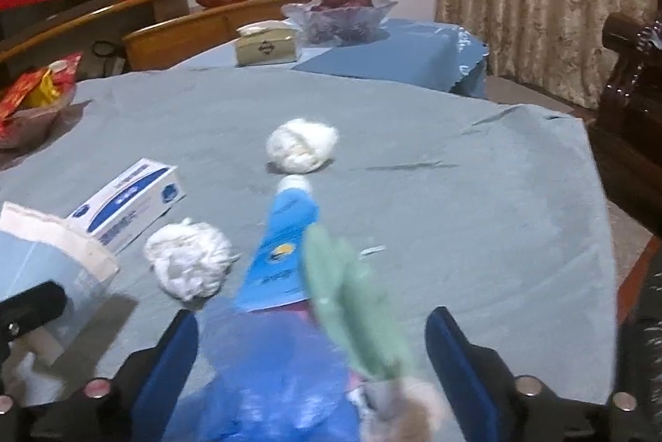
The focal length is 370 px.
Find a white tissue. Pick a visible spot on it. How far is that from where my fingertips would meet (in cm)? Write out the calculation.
Where the fingertips would meet: at (315, 317), depth ≈ 12.9 cm
White tissue: at (300, 145), depth ≈ 31.5 cm
Ahead = object depth - fingertip depth = 31.5 - 12.9 = 18.6 cm
Right of the fingertips ≈ -1.2 cm
Down from the fingertips ≈ -9.7 cm
Total distance = sqrt(ahead^2 + right^2 + down^2) = sqrt(18.6^2 + (-1.2)^2 + (-9.7)^2) = 21.0 cm
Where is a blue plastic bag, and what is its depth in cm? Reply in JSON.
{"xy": [270, 435], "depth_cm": 11.7}
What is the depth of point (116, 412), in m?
0.067
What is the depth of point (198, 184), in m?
0.342
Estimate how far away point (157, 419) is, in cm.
7.5
